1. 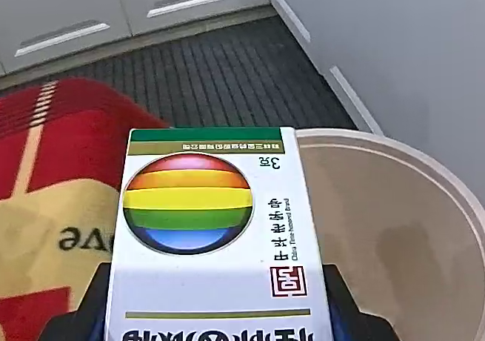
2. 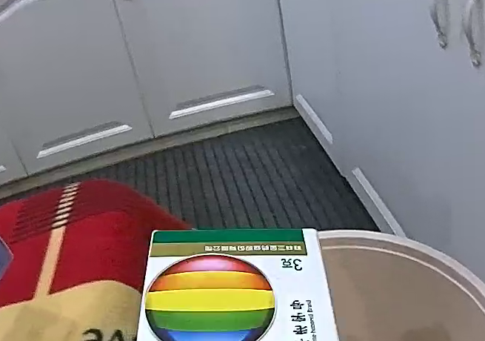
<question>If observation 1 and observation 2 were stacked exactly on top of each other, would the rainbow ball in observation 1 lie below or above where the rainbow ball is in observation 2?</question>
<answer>above</answer>
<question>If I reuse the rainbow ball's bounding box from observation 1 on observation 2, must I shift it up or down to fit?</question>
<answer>down</answer>
